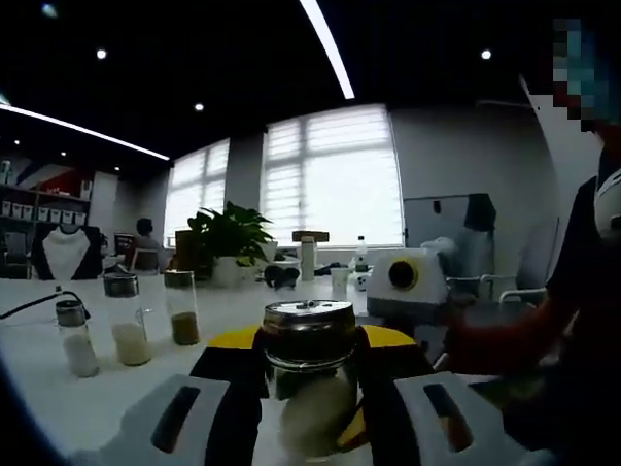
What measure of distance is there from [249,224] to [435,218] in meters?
1.644

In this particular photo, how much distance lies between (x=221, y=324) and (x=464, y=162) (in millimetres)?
2477

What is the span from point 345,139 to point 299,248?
145.8 centimetres

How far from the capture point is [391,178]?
2.213 metres

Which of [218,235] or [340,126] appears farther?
[340,126]

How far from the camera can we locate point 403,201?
207.3 cm

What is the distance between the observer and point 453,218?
1.686m

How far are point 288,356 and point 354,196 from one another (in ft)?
7.777

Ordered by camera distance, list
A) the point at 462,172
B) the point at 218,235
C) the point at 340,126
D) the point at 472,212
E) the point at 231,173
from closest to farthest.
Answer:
1. the point at 218,235
2. the point at 472,212
3. the point at 462,172
4. the point at 340,126
5. the point at 231,173

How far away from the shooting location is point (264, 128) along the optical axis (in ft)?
9.222

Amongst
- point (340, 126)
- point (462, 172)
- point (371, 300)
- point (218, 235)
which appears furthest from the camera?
point (340, 126)

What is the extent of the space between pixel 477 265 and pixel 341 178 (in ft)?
5.589

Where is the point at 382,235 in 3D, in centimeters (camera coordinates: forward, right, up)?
(221.3, 76.4, -2.7)

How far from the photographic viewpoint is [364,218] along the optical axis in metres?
2.301

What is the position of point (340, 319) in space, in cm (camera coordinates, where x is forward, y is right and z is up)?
(8.8, 1.3, -3.7)

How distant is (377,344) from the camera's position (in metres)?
0.080

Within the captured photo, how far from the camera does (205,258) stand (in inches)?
34.00

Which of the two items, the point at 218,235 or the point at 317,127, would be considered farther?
the point at 317,127

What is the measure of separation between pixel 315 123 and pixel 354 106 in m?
0.564

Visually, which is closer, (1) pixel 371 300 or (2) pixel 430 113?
(1) pixel 371 300

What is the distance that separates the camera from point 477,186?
1.717 meters

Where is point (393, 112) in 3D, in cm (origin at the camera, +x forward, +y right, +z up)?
(215.5, 98.7, 142.5)

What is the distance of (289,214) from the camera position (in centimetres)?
261.2
